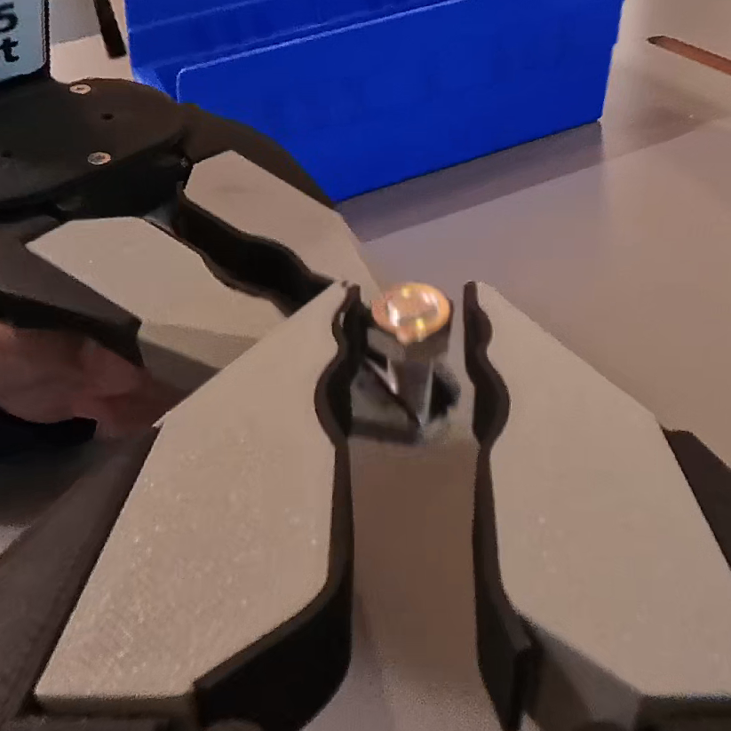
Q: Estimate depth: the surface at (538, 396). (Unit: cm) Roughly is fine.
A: Somewhere near 10 centimeters.
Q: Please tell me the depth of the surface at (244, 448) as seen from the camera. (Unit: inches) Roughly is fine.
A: It's 4 inches away.
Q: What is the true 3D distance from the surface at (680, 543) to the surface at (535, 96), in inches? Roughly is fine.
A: Approximately 17 inches.
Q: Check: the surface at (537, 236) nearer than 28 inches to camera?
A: Yes.
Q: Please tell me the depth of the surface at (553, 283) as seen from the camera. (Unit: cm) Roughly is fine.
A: Maybe 35 centimeters.
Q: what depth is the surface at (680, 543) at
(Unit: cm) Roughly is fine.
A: Maybe 8 centimeters.
